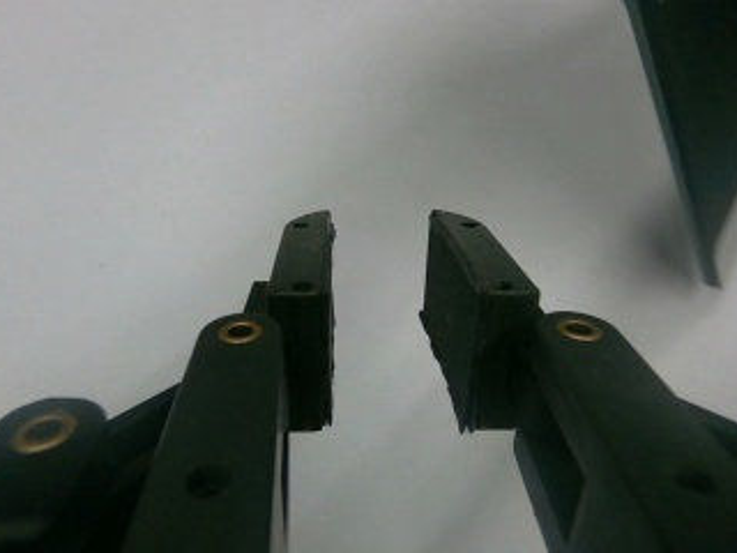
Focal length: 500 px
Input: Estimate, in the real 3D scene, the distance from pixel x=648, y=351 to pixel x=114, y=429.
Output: That's roughly 17.1 cm.
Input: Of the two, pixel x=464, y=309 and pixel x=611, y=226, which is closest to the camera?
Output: Pixel x=464, y=309 is closer to the camera.
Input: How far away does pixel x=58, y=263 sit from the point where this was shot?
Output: 17.0 cm.
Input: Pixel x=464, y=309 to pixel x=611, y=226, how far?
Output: It's about 13.8 cm.
